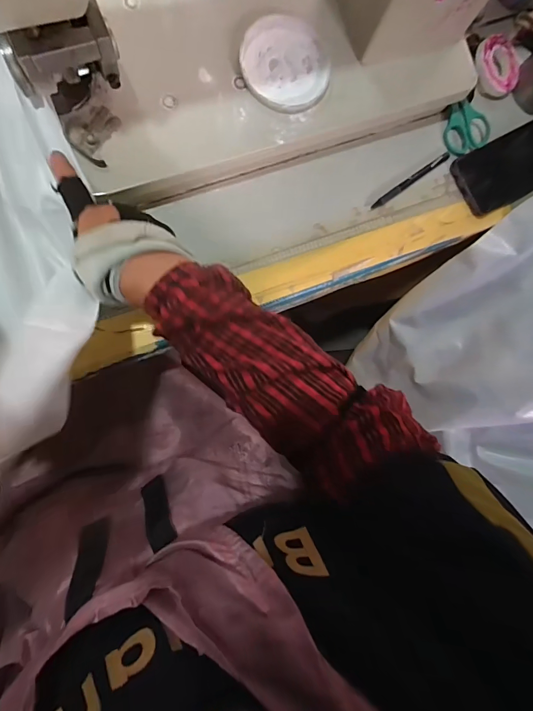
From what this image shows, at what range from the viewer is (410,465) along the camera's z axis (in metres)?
0.259

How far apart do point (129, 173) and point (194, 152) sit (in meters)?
0.066

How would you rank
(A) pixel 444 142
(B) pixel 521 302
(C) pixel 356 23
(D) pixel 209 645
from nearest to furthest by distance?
(D) pixel 209 645, (C) pixel 356 23, (A) pixel 444 142, (B) pixel 521 302

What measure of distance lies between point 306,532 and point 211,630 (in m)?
0.083

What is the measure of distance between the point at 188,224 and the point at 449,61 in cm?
33.9

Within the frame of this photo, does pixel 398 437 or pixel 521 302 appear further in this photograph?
pixel 521 302

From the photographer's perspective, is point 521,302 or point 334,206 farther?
point 521,302

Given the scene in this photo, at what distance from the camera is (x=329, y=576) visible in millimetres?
229

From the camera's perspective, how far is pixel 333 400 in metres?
0.299

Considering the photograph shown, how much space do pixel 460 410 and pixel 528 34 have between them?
19.90 inches

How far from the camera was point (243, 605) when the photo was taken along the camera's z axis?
0.219 metres

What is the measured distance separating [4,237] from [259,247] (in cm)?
25.3

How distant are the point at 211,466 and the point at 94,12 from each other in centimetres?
42.4

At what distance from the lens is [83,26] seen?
0.300m

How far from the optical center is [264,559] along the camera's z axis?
24.6 cm

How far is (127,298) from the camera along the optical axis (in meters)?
0.307

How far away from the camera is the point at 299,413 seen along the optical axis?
294 mm

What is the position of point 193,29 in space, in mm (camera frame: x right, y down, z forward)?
(-72, -323, 383)

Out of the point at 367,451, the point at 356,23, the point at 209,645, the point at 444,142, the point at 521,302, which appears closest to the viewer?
the point at 209,645

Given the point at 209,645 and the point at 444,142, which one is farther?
the point at 444,142

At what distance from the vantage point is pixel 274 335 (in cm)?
29.9

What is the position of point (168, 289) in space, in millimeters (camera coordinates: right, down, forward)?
(-73, -50, 289)

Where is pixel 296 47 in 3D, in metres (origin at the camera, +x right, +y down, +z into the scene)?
(0.031, -0.316, 0.396)
